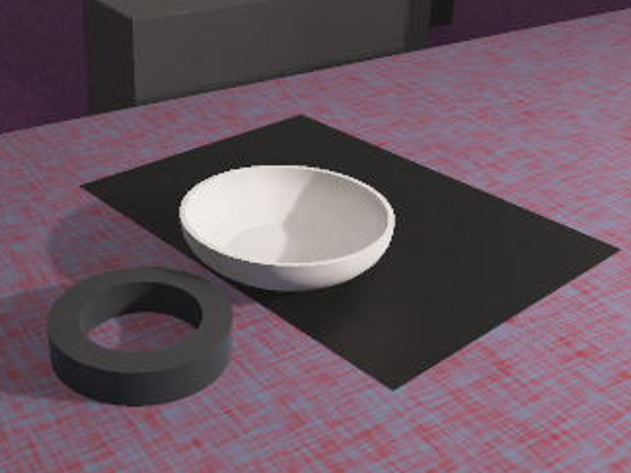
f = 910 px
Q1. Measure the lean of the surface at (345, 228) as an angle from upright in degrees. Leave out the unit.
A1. 56

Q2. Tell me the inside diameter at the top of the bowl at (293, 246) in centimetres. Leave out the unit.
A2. 14.3

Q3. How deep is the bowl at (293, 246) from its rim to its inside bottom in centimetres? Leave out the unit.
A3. 3.6

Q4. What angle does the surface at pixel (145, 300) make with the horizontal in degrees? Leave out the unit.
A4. 90

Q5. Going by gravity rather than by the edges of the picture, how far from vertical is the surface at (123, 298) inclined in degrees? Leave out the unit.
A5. 0

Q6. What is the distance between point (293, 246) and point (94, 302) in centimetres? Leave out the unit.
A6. 16.3

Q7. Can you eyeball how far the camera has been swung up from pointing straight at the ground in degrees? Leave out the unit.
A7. 61

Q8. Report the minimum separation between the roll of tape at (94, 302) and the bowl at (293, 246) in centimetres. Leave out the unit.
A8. 1.2

